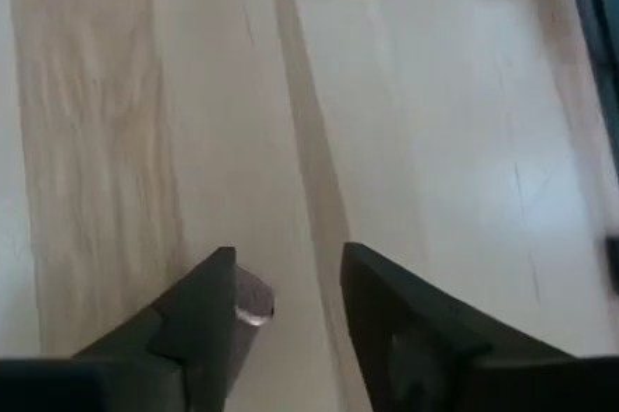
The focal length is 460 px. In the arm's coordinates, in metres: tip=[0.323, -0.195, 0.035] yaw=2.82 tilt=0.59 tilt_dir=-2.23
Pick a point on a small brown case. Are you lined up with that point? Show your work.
Small brown case: pixel (252, 297)
Where the gripper would land: (254, 267)
Offset right in the picture ≈ -0.002 m
Offset up in the picture ≈ -0.009 m
Picture right, in the arm's axes = (cos(yaw), sin(yaw)) = (cos(2.82), sin(2.82)) = (-0.949, 0.316)
Picture up, in the arm's axes = (-sin(yaw), cos(yaw)) = (-0.316, -0.949)
Move = offset right × picture right + offset up × picture up = -0.002 × (-0.949, 0.316) + (-0.009) × (-0.316, -0.949) = (0.005, 0.008) m
Goal = tip + move = (0.323, -0.195) + (0.005, 0.008) = (0.328, -0.187) m
Length of the move = √(0.005² + 0.008²) = 0.009 m
Lined up (within 0.02 m)? 0.009 < 0.02, so yes
